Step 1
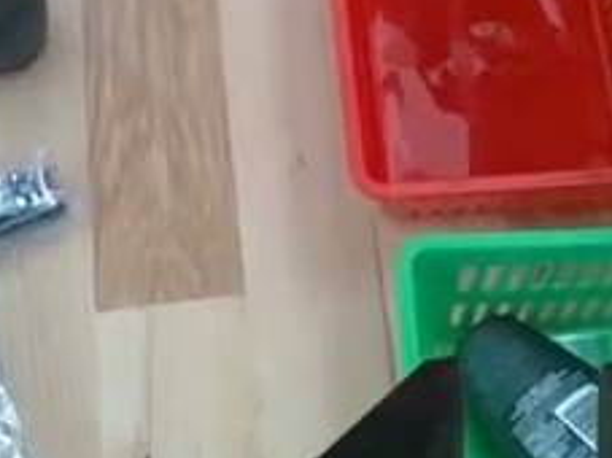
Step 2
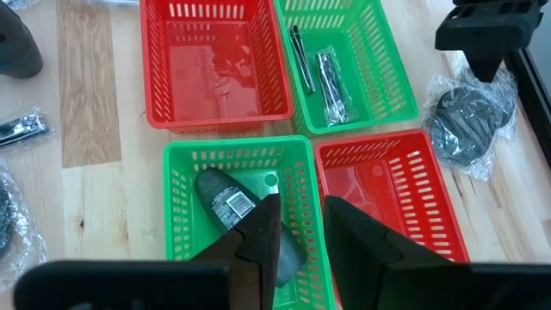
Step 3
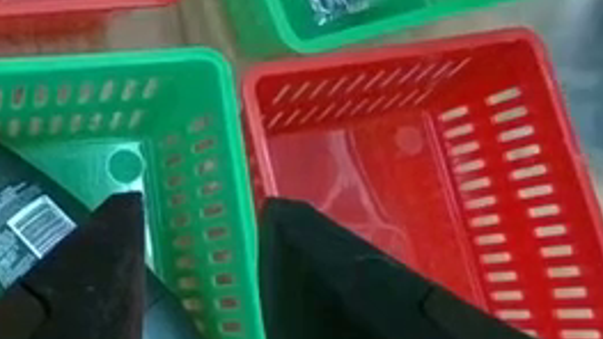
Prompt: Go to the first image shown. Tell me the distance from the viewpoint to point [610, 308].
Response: I'd say 0.259 m.

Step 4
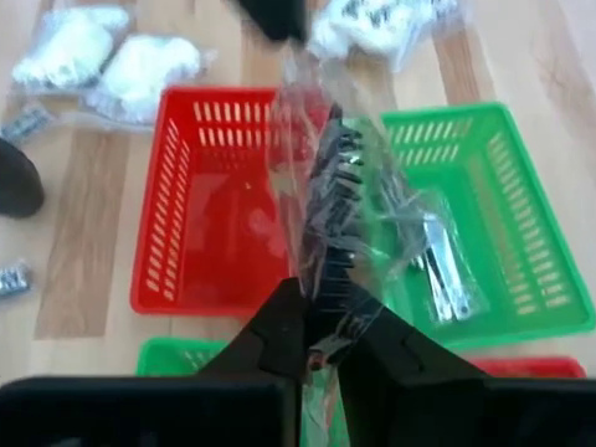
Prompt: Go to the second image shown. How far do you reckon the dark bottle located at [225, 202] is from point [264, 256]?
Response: About 0.167 m, straight-line.

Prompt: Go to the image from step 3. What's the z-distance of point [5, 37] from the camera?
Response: Point [5, 37] sits about 0.254 m away.

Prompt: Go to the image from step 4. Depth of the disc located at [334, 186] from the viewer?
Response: Roughly 0.092 m.

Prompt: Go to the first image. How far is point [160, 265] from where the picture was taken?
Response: It's about 0.287 m away.

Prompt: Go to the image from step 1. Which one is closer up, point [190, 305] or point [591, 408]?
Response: Closer: point [591, 408]

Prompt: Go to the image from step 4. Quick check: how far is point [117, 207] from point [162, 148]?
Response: Roughly 0.070 m.

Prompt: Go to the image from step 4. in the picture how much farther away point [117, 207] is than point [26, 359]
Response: 0.045 m.

